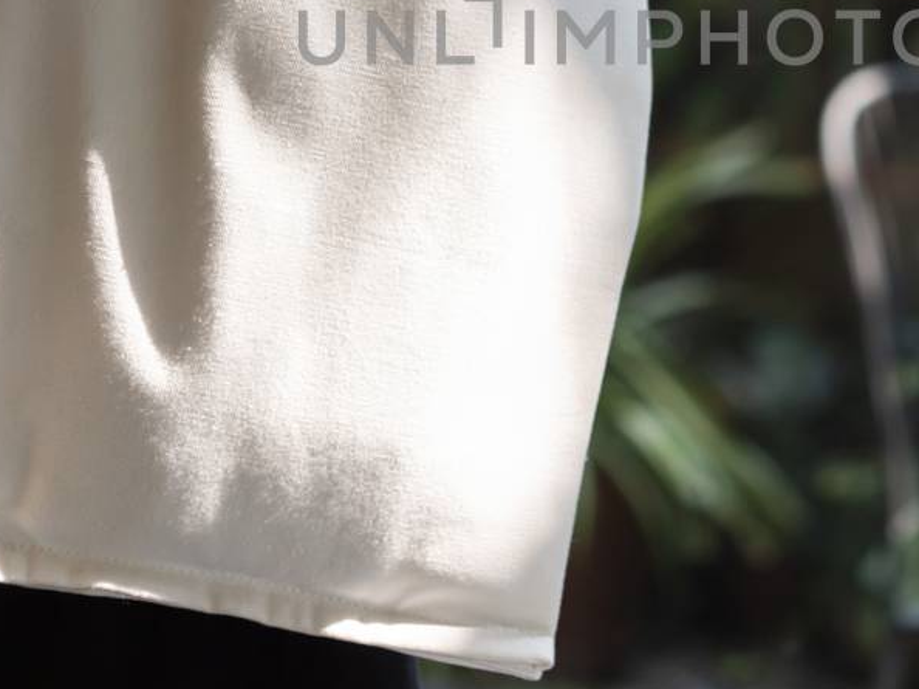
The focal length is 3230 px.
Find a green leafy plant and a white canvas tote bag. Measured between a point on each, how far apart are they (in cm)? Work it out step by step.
Green leafy plant: pixel (664, 387), depth ~ 356.0 cm
White canvas tote bag: pixel (201, 127), depth ~ 131.7 cm
Gap in the image plane ~ 40.6 cm
Depth gap = 356.0 - 131.7 = 224.3 cm
Distance = sqrt(gap in the image plane**2 + depth gap**2) = sqrt(40.6**2 + 224.3**2) = 227.9 cm
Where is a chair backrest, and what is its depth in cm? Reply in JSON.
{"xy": [904, 248], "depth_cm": 361.0}
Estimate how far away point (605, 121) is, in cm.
135.0
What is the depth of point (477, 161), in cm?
132.9
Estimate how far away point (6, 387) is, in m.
1.323
